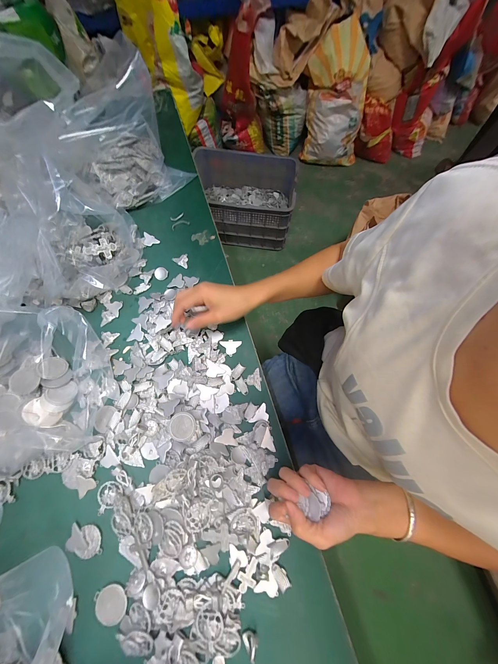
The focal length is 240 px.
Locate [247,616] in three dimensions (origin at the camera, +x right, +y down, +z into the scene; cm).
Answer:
(-0.2, 35.9, 29.8)

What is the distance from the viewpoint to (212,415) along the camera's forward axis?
36.8cm

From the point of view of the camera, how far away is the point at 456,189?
180 mm

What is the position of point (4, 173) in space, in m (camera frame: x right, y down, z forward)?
(-0.394, -0.255, 0.379)

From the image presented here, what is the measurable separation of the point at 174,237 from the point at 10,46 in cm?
34.8

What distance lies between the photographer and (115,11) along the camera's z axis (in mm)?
1008

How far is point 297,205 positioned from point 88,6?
1295 mm

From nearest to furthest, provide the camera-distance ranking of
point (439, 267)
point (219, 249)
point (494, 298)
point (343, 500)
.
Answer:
point (494, 298)
point (439, 267)
point (343, 500)
point (219, 249)

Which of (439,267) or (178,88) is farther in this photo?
(178,88)

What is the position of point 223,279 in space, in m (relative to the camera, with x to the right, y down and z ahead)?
(-0.049, -0.102, 0.453)

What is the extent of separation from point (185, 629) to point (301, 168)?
75.05 inches

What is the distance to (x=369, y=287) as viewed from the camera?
0.259 meters

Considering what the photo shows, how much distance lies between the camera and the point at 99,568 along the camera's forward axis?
0.312 m

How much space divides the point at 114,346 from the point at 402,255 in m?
0.429

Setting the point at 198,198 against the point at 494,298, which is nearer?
the point at 494,298

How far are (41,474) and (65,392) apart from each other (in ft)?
0.385

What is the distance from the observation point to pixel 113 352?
0.402m

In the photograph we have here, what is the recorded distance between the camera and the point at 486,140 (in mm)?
478

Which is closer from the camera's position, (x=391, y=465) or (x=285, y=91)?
(x=391, y=465)

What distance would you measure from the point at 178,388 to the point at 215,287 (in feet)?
0.561

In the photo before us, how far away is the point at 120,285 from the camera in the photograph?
0.435 metres

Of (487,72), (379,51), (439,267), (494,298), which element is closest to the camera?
(494,298)

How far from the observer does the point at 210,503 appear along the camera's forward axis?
0.317 meters
